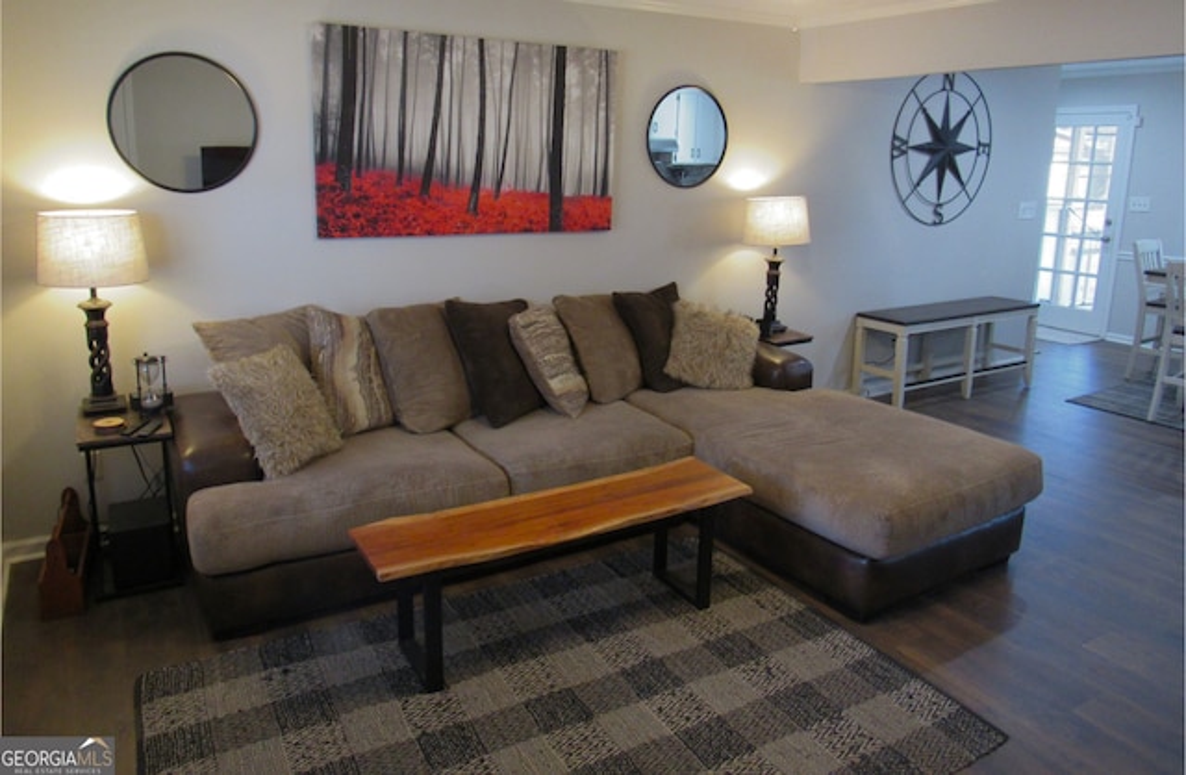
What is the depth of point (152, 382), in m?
3.19
